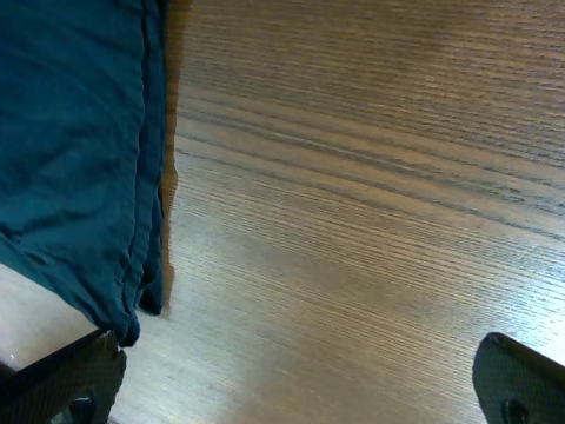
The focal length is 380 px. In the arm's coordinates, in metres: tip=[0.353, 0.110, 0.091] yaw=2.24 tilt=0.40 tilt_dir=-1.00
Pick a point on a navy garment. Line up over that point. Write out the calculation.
Navy garment: at (46, 66)
Where the gripper would land: (381, 210)
Gap right in the picture: about -0.206 m
Gap up in the picture: about 0.061 m
Picture right, in the arm's axes = (cos(yaw), sin(yaw)) = (cos(2.24), sin(2.24)) = (-0.620, 0.784)
Picture up, in the arm's axes = (-sin(yaw), cos(yaw)) = (-0.784, -0.620)
Move = gap right * picture right + gap up * picture up = -0.206 * (-0.620, 0.784) + 0.061 * (-0.784, -0.620) = (0.080, -0.199) m
Goal = tip + move = (0.353, 0.110) + (0.080, -0.199) = (0.433, -0.089) m
Distance to move = sqrt(0.080^2 + (-0.199)^2) = 0.214 m
Lined up already (within 0.02 m)? 0.214 >= 0.02, so no
